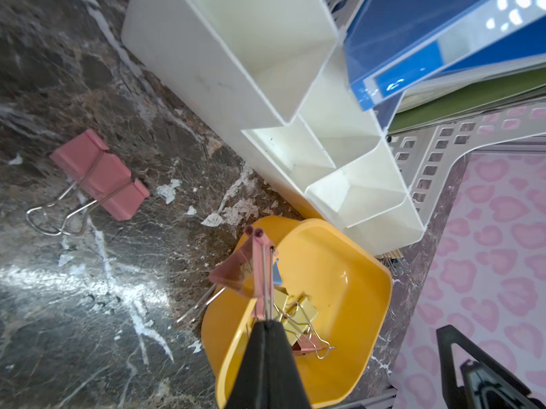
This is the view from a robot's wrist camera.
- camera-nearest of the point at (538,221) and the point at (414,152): point at (414,152)
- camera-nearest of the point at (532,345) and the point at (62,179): point at (62,179)
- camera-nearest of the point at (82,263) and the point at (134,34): point at (134,34)
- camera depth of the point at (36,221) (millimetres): 132
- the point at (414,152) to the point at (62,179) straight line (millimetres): 305
